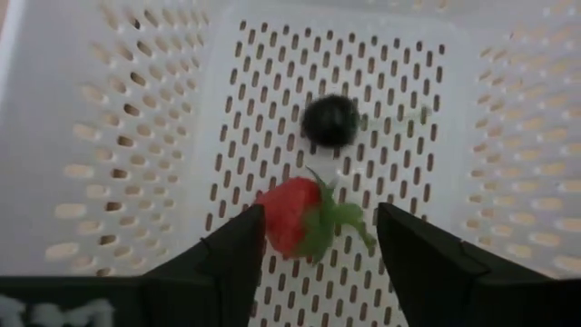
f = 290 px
How far from the camera would you say the dark round berry located at (329,123) is? [meters]
0.140 meters
Measure the sideways offset of the strawberry located at (303,213) from the jaws. [meters]
left by 0.005 meters
What forward advance puts the fingertips level with the strawberry located at (303,213)? [meters]
0.020 meters
how far is the dark round berry located at (329,123) off the gripper centerline, left or right? [meters]
right by 0.008 meters
